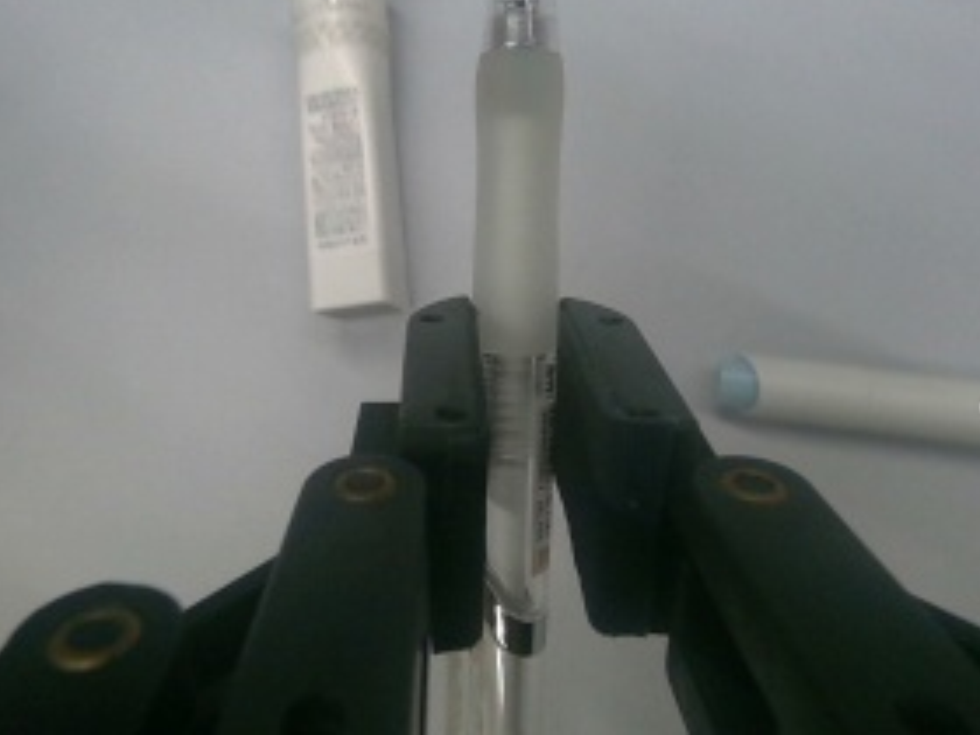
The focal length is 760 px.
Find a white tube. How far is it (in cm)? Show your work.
Position in the image: (341, 134)
Endpoints: (298, 134), (392, 128)
Apparent size = sqrt((392 - 298)^2 + (134 - 128)^2) = 94 px
True size: about 2.3 cm
Depth = focal length * true size / apparent size = 760 * 2.3 / 94 = 18.6 cm
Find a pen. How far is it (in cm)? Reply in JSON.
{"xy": [516, 159], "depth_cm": 8.0}
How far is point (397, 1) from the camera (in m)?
0.207
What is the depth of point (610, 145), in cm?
18.5
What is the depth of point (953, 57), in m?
0.169
